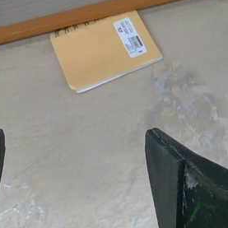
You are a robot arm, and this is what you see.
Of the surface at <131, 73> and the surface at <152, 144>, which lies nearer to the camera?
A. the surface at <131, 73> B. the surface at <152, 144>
B
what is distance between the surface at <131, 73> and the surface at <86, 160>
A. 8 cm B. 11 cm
B
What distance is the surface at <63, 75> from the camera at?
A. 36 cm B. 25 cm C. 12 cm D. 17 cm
A
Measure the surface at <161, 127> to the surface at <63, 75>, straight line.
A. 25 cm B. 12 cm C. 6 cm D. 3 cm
B
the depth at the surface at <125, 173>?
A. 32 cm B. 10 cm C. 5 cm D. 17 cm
A
